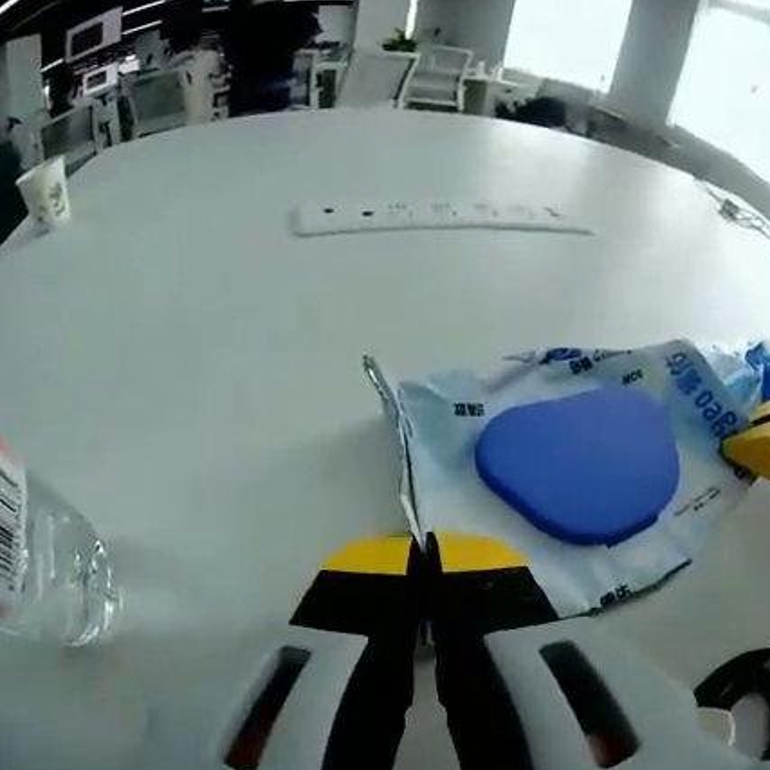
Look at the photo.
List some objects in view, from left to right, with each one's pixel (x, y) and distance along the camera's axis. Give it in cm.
white office chair: [157, 101], 138.4 cm
white power strip: [345, 217], 29.8 cm
white office chair: [370, 78], 148.4 cm
green potted plant: [399, 42], 235.1 cm
white office chair: [440, 74], 230.9 cm

